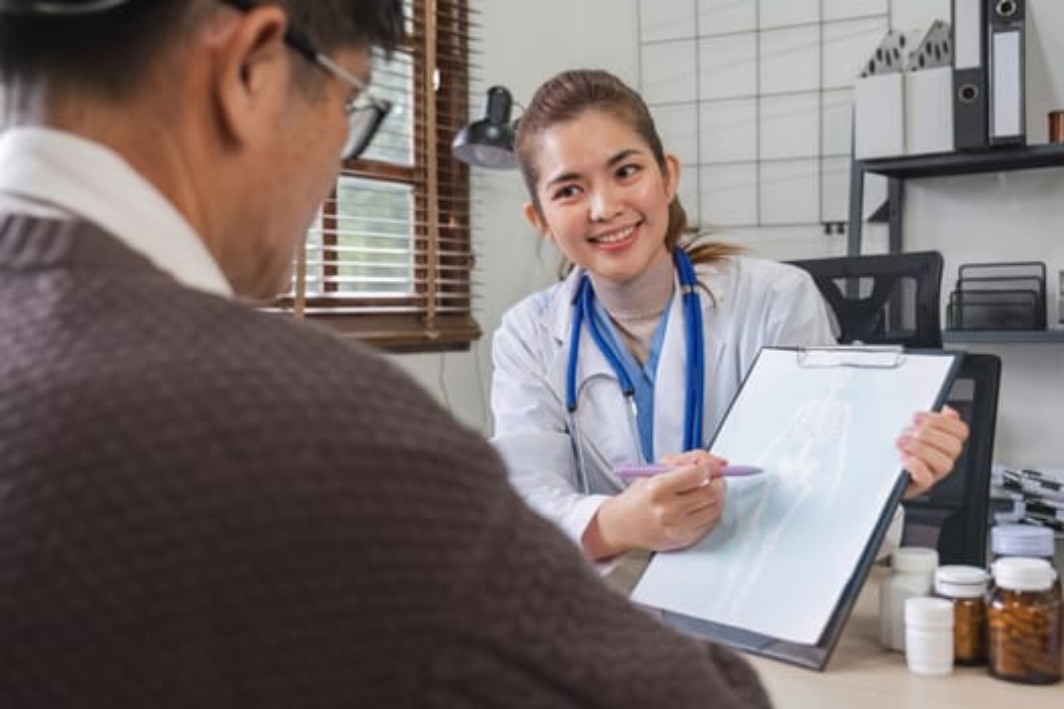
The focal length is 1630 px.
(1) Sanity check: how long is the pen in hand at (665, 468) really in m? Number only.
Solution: 0.14
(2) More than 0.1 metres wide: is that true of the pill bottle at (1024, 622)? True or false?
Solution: false
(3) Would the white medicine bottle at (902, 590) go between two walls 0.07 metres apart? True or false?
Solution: true
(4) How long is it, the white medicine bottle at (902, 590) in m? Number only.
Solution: 0.09
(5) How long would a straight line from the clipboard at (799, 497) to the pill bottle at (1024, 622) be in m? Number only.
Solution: 0.23
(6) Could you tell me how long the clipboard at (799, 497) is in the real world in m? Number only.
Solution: 0.30
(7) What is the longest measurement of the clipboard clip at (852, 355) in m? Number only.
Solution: 0.10
